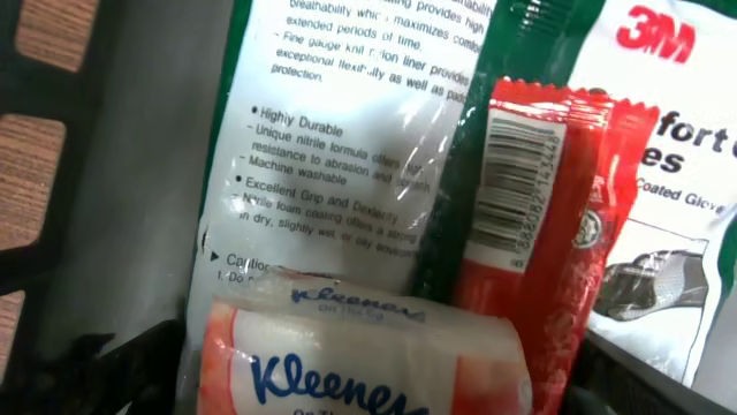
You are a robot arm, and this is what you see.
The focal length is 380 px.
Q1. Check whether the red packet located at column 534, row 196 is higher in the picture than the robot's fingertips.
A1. Yes.

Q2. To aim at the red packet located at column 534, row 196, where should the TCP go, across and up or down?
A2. That's 0.031 m to the right and 0.044 m up.

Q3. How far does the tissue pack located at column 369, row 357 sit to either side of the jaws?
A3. My estimate is 0.001 m to the right.

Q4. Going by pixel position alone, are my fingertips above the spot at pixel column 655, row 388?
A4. Yes.

